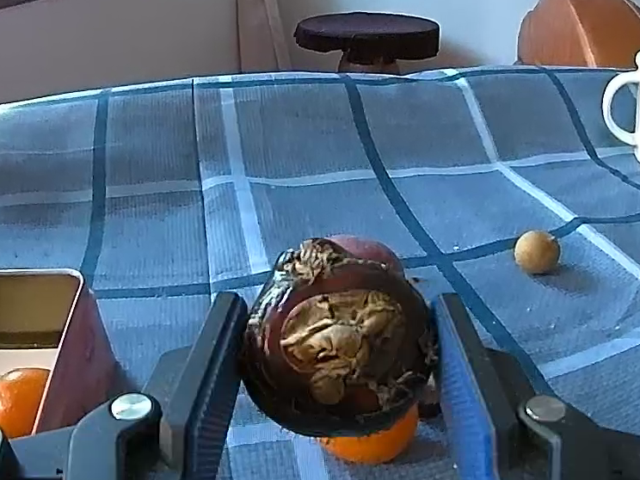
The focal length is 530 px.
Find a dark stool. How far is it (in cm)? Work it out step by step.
Pixel: (367, 33)
Edge pixels: (294, 40), (438, 45)
Apparent size = sqrt((438 - 294)^2 + (45 - 40)^2) = 144 px
Physical size ≈ 59.5 cm
Depth = focal length * physical size / apparent size = 530 * 59.5 / 144 = 219.0 cm
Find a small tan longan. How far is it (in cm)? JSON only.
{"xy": [537, 250], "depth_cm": 28.1}
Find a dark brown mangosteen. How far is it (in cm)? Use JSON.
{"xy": [339, 356], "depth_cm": 9.7}
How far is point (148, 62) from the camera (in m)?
1.821
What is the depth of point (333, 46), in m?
2.099
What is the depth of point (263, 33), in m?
2.453
